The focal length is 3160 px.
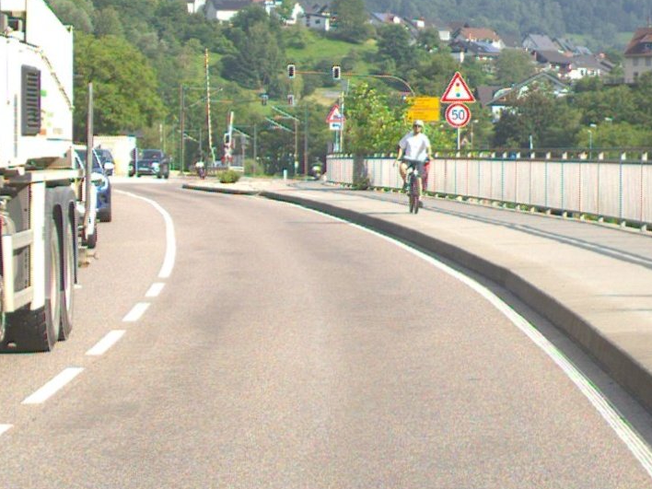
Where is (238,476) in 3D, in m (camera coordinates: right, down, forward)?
(-0.41, 1.07, 14.74)

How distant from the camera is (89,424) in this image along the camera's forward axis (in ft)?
57.6

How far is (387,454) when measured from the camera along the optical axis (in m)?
15.7

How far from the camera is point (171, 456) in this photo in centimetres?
1574

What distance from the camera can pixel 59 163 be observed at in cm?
2237

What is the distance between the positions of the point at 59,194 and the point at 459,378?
3958mm

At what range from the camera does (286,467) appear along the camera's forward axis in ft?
49.3

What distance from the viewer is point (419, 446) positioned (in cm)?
1605

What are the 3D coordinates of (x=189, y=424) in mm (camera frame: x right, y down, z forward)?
(-758, 988, 17560)

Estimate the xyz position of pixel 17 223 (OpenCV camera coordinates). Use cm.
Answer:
(-192, -13, 1972)

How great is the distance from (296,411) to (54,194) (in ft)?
17.5

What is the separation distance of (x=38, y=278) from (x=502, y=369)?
3.17 metres

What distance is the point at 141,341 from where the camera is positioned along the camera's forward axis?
81.6 feet

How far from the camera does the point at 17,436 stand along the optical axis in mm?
16841

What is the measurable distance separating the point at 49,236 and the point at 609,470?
786 centimetres

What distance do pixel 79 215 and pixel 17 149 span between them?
3.65m

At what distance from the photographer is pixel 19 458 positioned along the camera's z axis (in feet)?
51.6
